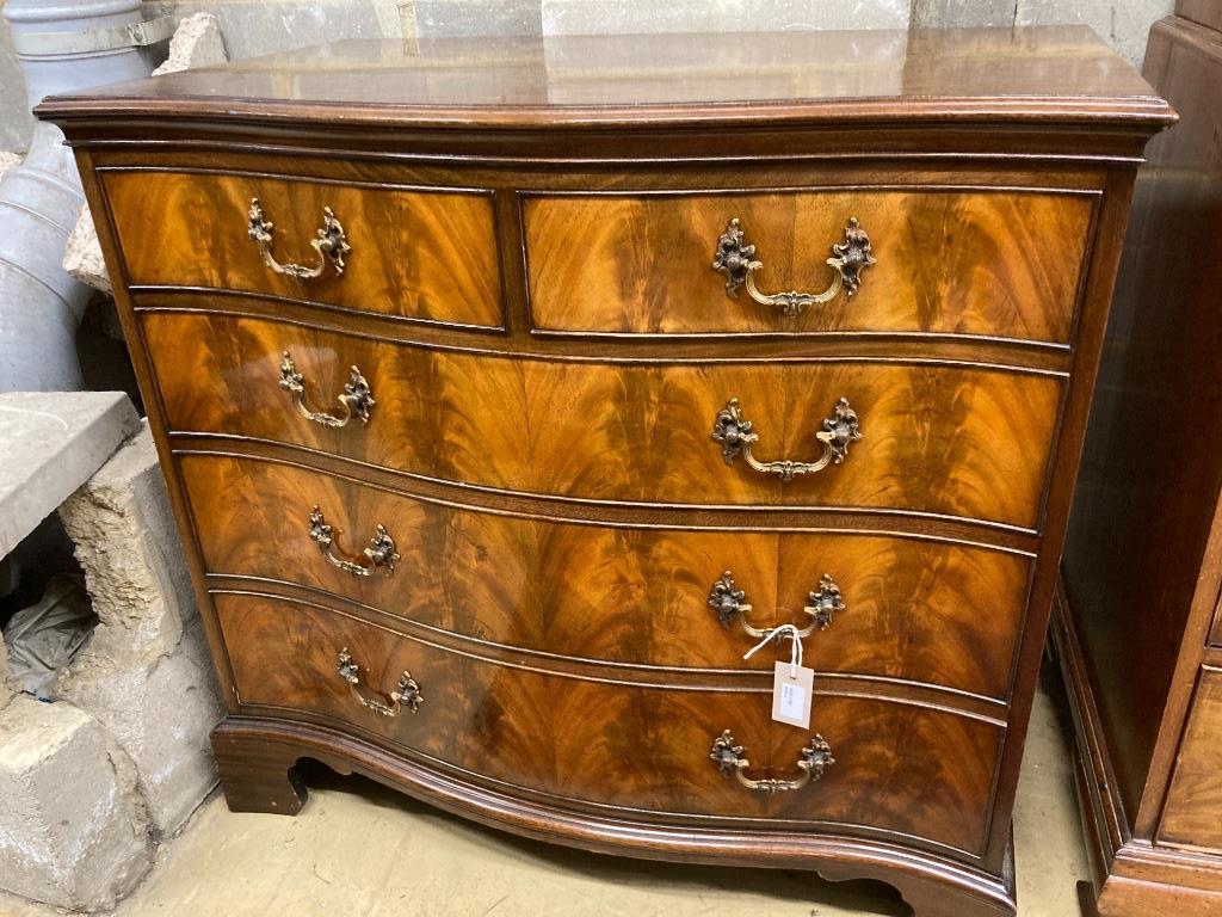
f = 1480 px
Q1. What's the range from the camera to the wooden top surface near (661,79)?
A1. Approximately 113.3 centimeters

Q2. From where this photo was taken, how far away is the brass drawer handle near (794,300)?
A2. Approximately 106.4 centimeters

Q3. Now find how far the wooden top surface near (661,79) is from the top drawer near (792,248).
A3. Approximately 18.4 centimeters

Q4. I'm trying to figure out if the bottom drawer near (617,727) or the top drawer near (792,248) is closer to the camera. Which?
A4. The top drawer

